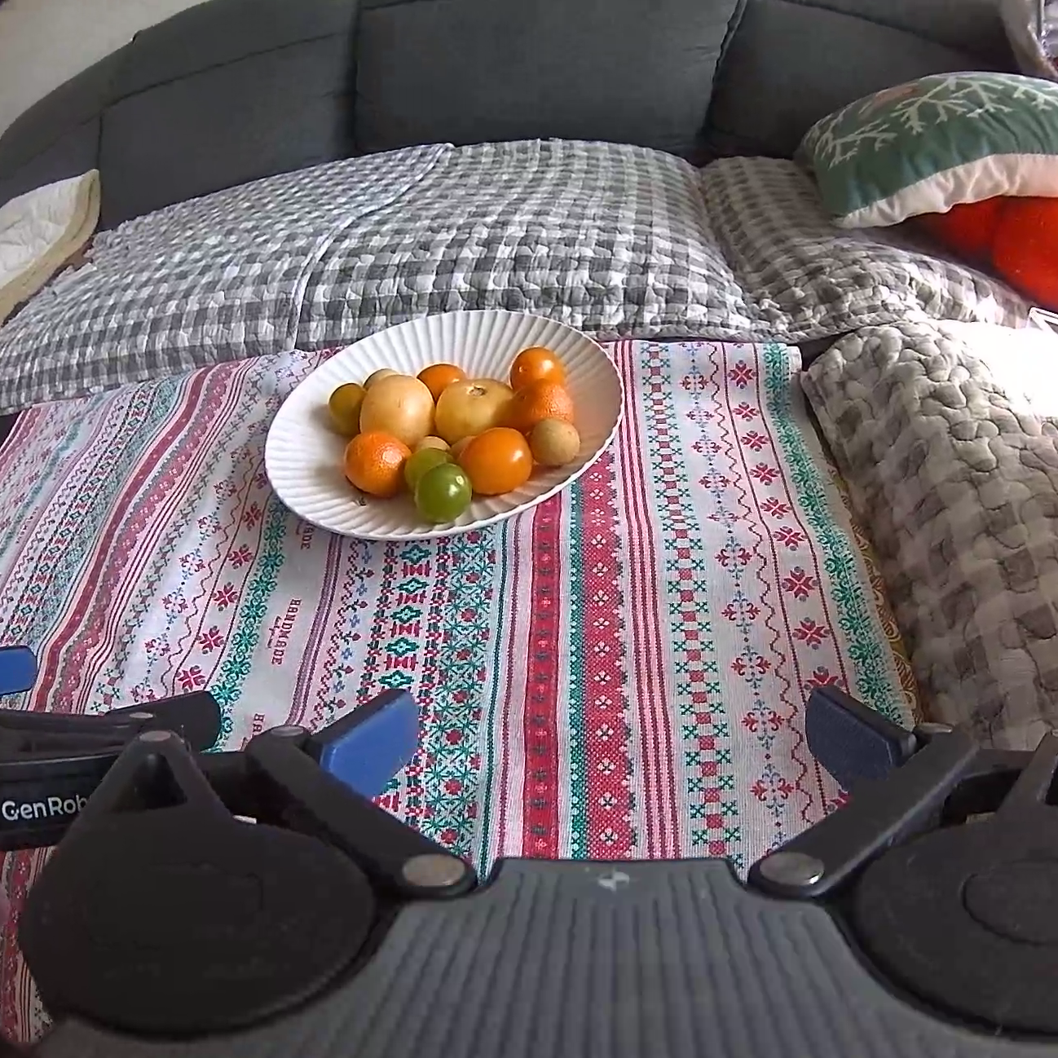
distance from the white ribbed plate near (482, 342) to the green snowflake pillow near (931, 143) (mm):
402
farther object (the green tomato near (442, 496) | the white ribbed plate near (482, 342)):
white ribbed plate
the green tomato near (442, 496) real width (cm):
3
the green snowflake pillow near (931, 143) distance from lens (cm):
36
